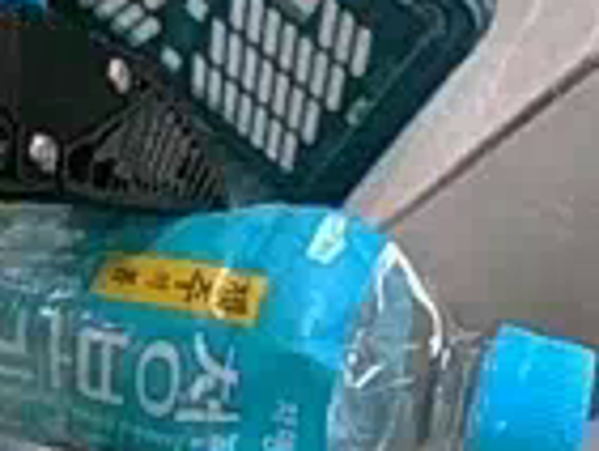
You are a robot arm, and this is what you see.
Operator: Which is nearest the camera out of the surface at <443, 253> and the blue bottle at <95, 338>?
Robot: It's the blue bottle at <95, 338>.
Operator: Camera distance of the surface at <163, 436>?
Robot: I'd say 19.8 cm.
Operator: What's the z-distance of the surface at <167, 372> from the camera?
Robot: 19.7 cm, roughly.
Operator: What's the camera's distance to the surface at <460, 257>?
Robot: The camera is 126.3 cm from the surface at <460, 257>.
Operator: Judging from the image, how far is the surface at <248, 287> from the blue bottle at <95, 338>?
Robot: It comes to 3.3 cm.
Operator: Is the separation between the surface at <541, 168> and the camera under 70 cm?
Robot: nope
